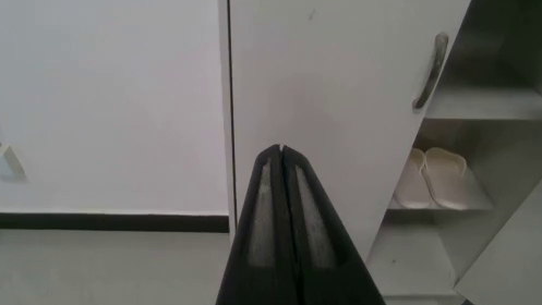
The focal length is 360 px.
Does this frame include the floor? (Y/N)
Y
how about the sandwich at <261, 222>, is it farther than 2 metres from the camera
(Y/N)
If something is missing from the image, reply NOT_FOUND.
NOT_FOUND
